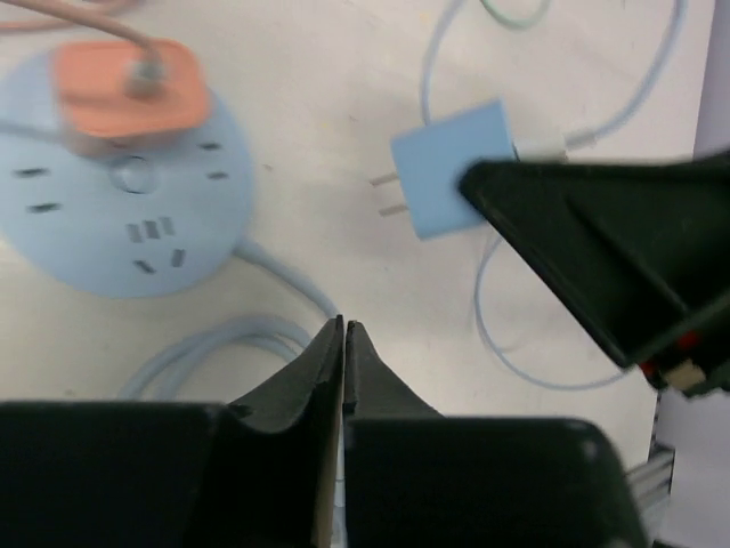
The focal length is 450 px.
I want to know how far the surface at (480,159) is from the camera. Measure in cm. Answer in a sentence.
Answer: The range from the camera to the surface at (480,159) is 15.6 cm.
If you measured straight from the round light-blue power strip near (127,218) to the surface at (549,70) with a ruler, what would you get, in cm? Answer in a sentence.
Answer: A string stretched from the round light-blue power strip near (127,218) to the surface at (549,70) would measure 36.4 cm.
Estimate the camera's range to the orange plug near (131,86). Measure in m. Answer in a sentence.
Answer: The orange plug near (131,86) is at a depth of 0.138 m.
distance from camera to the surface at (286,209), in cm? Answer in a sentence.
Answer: The camera sees the surface at (286,209) at a depth of 25.2 cm.
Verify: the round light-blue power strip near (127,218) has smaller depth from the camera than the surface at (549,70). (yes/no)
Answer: Yes
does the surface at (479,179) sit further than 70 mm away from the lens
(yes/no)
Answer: Yes
